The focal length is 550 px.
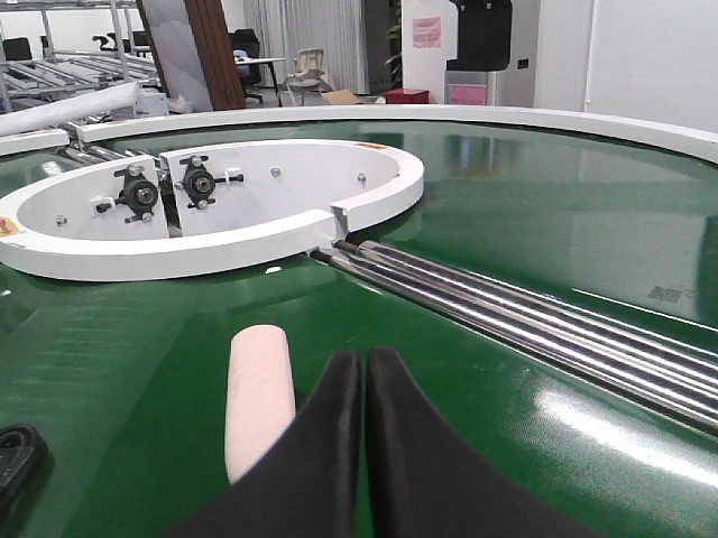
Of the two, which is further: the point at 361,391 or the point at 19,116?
the point at 19,116

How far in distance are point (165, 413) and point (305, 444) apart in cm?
35.8

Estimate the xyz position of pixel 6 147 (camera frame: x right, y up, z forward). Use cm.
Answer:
(-83.3, 24.3, 132.2)

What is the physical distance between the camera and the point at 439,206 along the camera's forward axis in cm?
81.7

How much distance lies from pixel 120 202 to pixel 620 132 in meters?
0.981

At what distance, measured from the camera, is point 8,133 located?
1.695 meters

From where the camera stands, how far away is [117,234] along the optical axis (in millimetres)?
989

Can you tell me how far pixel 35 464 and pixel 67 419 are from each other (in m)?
0.054

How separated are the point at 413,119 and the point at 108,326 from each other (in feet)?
3.856

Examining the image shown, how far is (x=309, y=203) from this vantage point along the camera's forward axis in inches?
44.14

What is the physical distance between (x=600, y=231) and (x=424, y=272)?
24.8 cm

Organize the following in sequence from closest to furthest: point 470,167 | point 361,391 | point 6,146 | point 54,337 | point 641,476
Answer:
point 361,391 → point 641,476 → point 54,337 → point 470,167 → point 6,146

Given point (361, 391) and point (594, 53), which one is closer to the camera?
point (361, 391)

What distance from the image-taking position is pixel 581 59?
3136 millimetres

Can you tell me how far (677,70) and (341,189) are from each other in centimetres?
246.9

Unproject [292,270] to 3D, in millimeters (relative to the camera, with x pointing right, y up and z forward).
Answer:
(-75, -23, 618)

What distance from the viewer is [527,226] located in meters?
0.716

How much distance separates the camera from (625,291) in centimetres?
53.9

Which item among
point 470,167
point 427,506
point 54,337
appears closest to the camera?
point 427,506

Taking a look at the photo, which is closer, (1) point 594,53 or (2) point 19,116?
(2) point 19,116

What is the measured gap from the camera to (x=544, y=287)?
1.822ft

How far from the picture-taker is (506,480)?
69 millimetres

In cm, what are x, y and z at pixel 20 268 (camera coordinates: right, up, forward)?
(-38.7, -2.1, 64.0)
